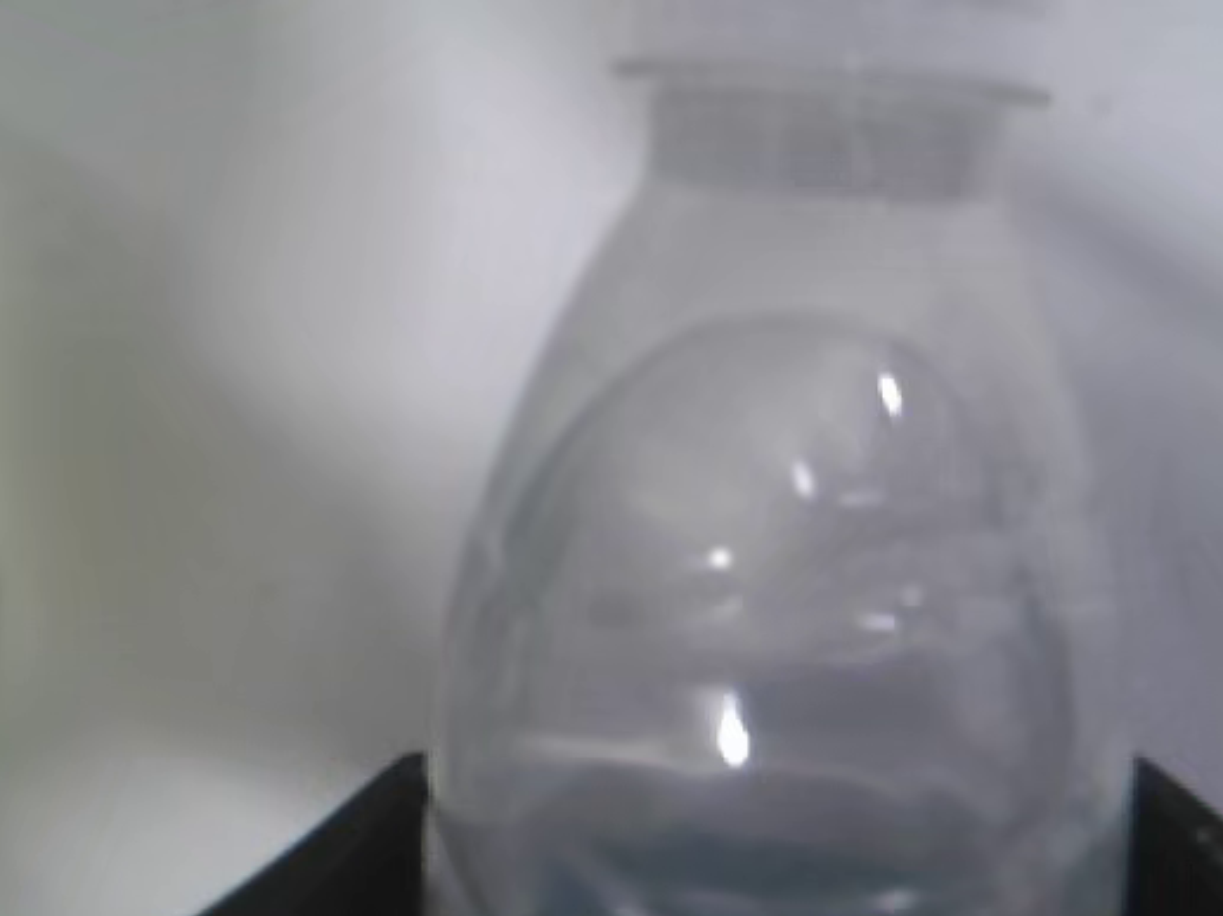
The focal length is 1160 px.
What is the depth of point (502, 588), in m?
0.128
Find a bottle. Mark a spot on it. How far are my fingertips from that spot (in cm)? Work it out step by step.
Where the fingertips would meet: at (764, 834), depth ≈ 12.0 cm
Bottle: at (881, 758), depth ≈ 12.7 cm
Forward = object depth - fingertip depth = 12.7 - 12.0 = 0.7 cm
Right of the fingertips ≈ 1.3 cm
Down from the fingertips ≈ -0.6 cm
Straight-line distance = √(forward² + right² + down²) = √(0.7² + 1.3² + (-0.6)²) = 1.6 cm
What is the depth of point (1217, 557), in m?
0.123
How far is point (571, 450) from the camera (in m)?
0.124
